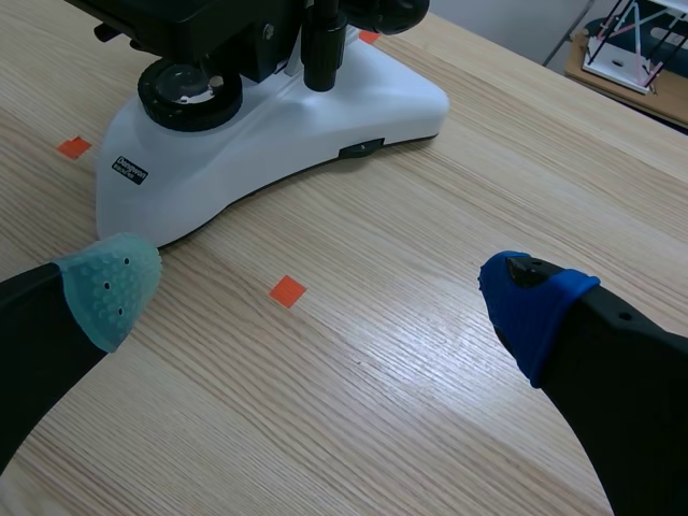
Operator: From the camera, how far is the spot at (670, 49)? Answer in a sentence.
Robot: The camera is 100.1 centimeters from the spot at (670, 49).
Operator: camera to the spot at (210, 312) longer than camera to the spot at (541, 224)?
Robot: nope
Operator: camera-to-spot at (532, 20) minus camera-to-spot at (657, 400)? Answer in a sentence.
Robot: It's 121.3 centimeters farther away.
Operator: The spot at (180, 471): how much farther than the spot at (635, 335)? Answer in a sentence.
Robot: The spot at (180, 471) sits 16.9 centimeters further back.
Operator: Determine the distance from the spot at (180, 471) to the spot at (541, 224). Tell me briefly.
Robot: Straight line: 32.5 centimeters.
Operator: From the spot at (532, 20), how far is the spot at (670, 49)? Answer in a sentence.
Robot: It's about 41.5 centimeters.
